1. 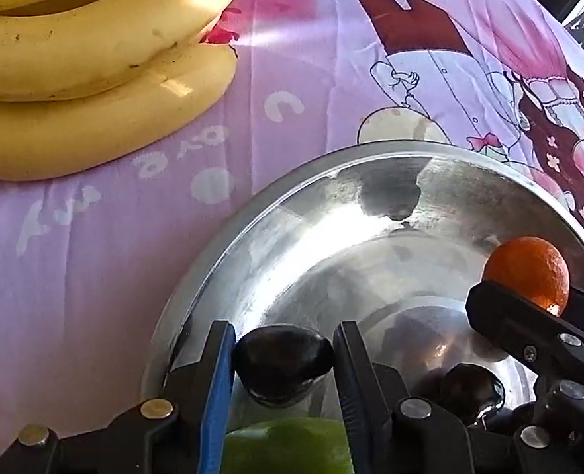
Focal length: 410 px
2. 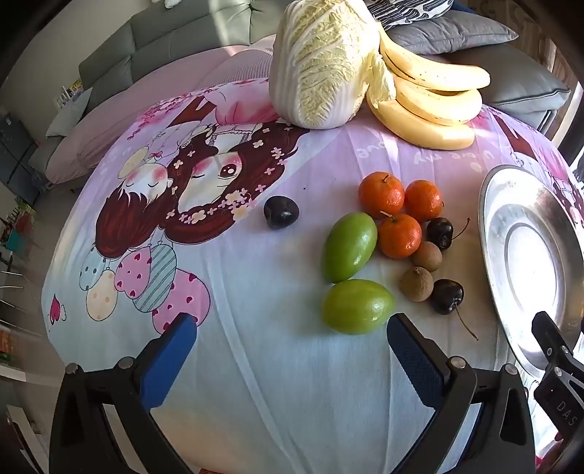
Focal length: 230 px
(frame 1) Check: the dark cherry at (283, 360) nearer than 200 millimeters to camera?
yes
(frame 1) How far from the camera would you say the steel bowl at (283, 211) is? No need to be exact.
143 millimeters
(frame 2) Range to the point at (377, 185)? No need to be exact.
165 millimeters
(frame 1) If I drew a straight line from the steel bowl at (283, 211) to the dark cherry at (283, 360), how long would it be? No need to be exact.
58 millimeters
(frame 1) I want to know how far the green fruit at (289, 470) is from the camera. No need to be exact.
109 millimeters
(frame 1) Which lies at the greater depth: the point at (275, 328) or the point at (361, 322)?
the point at (361, 322)
